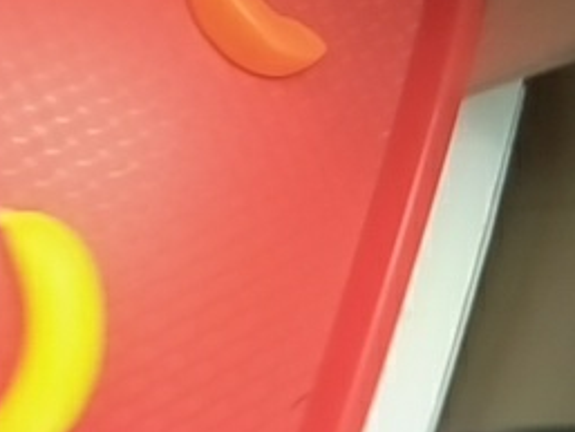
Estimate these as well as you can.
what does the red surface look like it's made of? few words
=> Textured plastic
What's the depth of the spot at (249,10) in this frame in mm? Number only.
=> 276
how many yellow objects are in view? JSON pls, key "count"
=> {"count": 1}
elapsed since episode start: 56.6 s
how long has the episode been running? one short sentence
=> The episode has been running for 56.6 s.
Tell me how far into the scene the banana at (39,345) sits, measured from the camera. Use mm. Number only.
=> 231
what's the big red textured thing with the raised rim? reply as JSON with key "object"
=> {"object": "tray"}
